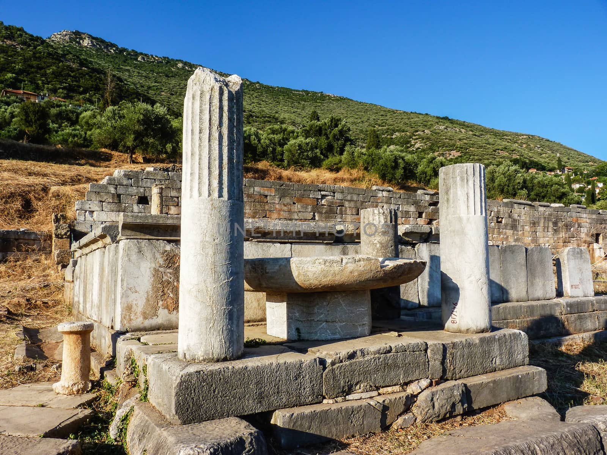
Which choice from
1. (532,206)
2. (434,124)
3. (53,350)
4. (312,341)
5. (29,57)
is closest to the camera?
(312,341)

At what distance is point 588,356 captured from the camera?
6.75 metres

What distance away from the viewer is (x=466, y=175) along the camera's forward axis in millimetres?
4445

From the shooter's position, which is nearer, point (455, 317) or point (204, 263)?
point (204, 263)

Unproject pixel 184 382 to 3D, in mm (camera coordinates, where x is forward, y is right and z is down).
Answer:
(2650, -705, 918)

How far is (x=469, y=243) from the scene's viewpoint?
4355mm

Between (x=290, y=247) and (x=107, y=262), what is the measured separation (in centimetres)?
213

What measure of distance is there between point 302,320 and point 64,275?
802cm

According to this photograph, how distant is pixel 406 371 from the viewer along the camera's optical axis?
11.6ft

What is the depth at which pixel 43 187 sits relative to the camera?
14.1 metres

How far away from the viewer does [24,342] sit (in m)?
5.61

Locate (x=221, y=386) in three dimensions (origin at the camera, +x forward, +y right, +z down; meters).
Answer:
(2.76, -0.50, 0.98)

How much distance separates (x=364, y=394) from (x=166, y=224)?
2.84 metres

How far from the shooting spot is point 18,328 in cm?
648

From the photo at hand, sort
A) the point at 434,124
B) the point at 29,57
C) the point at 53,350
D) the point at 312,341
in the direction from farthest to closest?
the point at 434,124
the point at 29,57
the point at 53,350
the point at 312,341

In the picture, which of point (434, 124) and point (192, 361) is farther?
point (434, 124)

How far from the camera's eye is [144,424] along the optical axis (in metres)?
2.77

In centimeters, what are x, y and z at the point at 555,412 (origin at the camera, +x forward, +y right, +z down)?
(377, 213, 156)

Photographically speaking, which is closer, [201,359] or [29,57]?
[201,359]

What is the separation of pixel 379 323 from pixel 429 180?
21802 mm

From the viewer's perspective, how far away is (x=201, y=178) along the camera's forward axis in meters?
3.07

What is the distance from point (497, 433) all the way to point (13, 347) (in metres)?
5.39

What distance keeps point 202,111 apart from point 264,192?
1093cm
